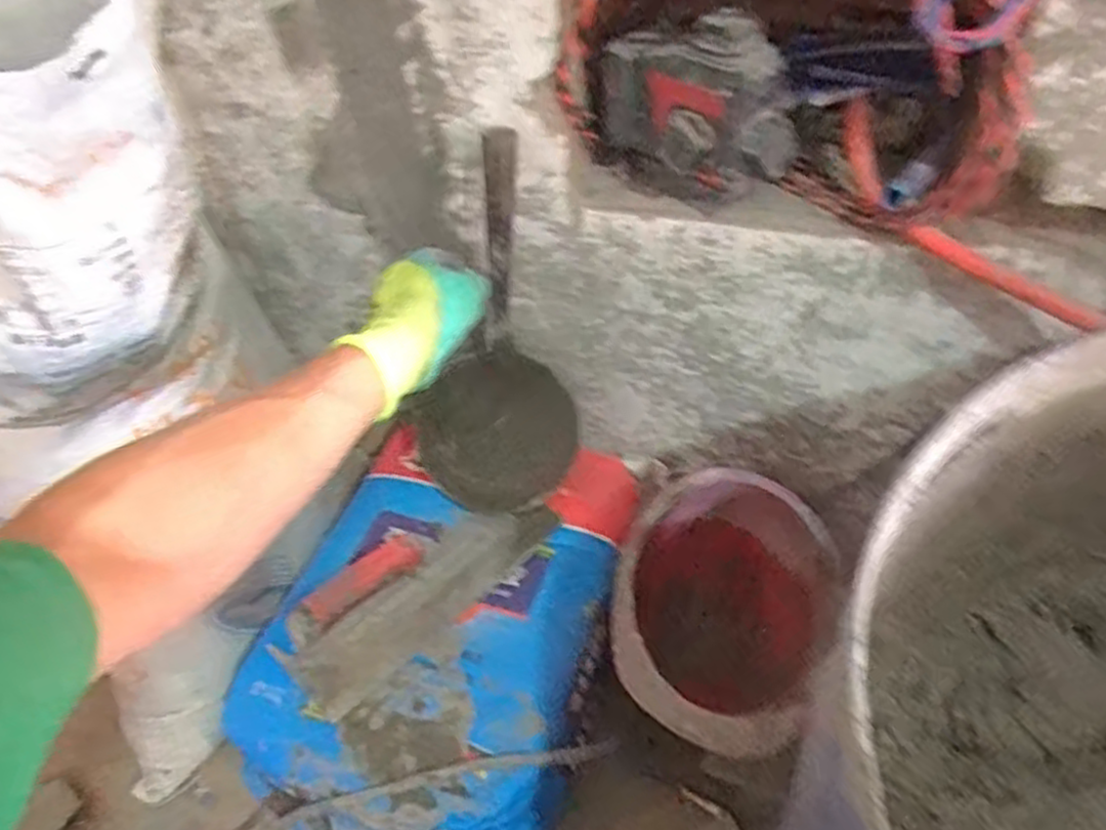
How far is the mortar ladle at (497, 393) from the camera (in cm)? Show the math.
Edges: (484, 130), (559, 483)
True span ≈ 33.2 cm
Span in pixels = sqrt((559 - 484)^2 + (483 - 130)^2) = 361 px
Focal length ≈ 770 px
Depth = focal length * true span / span in pixels = 770 * 33.2 / 361 = 70.8 cm
